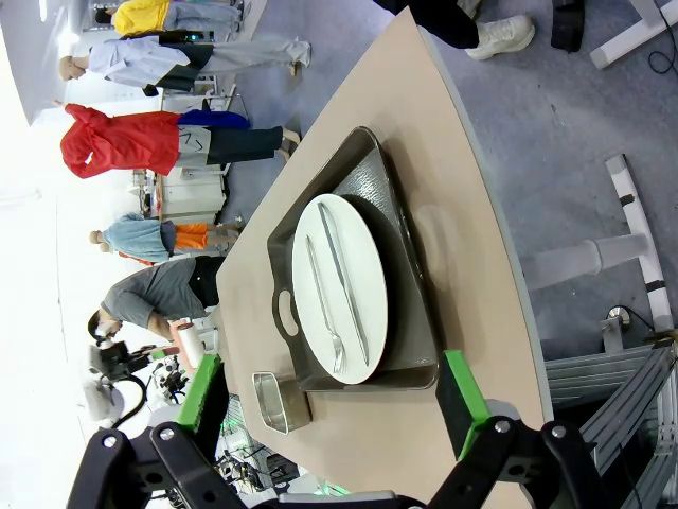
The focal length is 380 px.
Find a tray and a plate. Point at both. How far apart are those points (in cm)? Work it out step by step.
Tray: pixel (356, 174), depth ≈ 47.4 cm
Plate: pixel (361, 260), depth ≈ 45.3 cm
Offset in the image plane ≈ 10.8 cm
Depth offset = 47.4 − 45.3 = 2.1 cm
Distance = √(offset in the image plane² + depth offset²) = √(10.8² + 2.1²) = 11.0 cm
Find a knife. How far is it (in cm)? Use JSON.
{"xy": [325, 214], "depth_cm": 51.8}
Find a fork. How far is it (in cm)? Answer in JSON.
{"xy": [340, 354], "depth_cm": 53.3}
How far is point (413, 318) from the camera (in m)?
0.404
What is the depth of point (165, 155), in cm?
200.5
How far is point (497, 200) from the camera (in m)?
0.311
